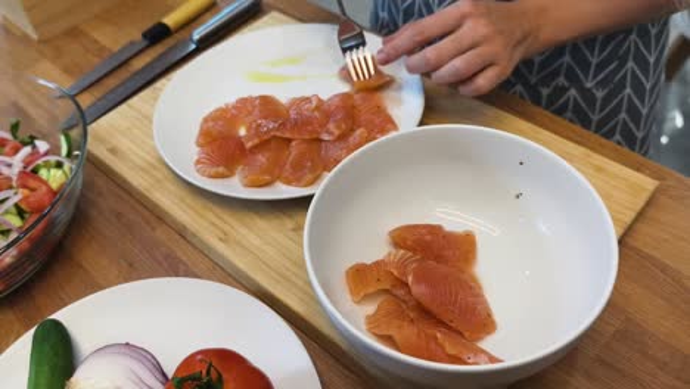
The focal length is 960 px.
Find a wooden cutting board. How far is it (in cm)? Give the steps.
Location: (279, 226)
Opposite edges: (98, 164), (655, 186)
Apparent size = sqrt((655 - 98)^2 + (186 - 164)^2) = 557 px
Real size: about 48.6 cm
Distance = focal length * real size / apparent size = 960 * 48.6 / 557 = 83.8 cm
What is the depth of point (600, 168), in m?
0.824
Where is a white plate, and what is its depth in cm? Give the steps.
Location: (242, 77)
Opposite edges: (154, 124), (398, 62)
Apparent size = sqrt((398 - 154)^2 + (124 - 62)^2) = 252 px
Real size: about 25.3 cm
Distance = focal length * real size / apparent size = 960 * 25.3 / 252 = 96.4 cm
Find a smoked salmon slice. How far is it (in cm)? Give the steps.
Location: (443, 332)
Opposite edges: (389, 289), (494, 363)
Apparent size = sqrt((494 - 389)^2 + (363 - 289)^2) = 128 px
Real size: about 9.2 cm
Distance = focal length * real size / apparent size = 960 * 9.2 / 128 = 69.0 cm
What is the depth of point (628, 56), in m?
0.972
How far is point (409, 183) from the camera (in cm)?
80.3
